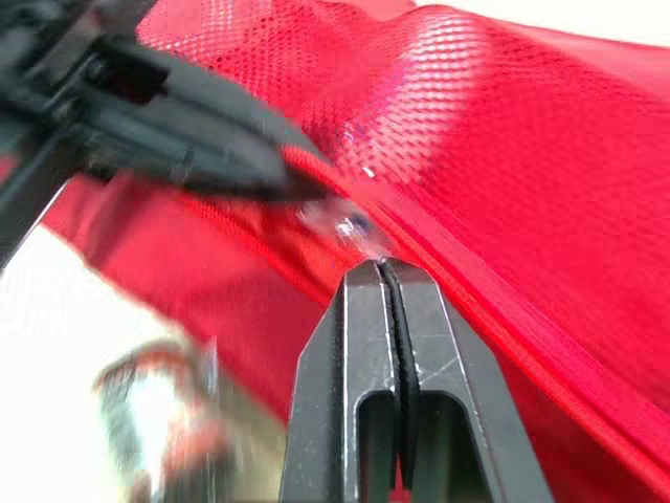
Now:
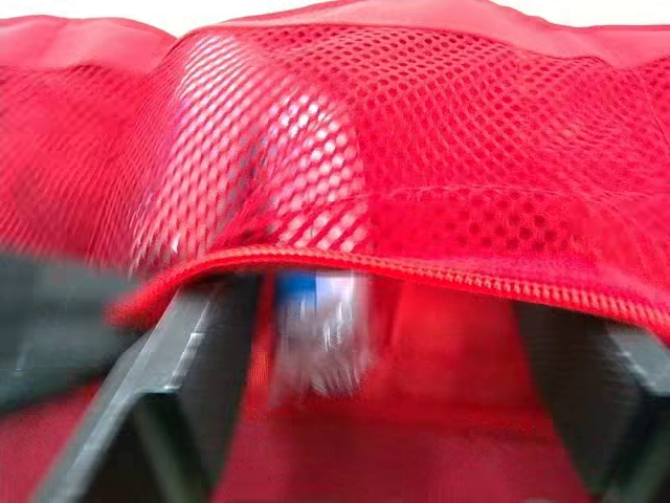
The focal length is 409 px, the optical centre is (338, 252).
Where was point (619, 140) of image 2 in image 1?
out of view
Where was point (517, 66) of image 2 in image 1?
out of view
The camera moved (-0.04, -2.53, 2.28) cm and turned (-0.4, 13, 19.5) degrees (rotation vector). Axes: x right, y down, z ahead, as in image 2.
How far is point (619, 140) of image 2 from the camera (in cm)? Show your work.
In image 1: out of view, so can't triangulate
Depth by eye ≈ 11.3 cm
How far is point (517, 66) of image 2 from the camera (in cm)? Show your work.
In image 1: out of view, so can't triangulate
Depth by eye ≈ 12.2 cm
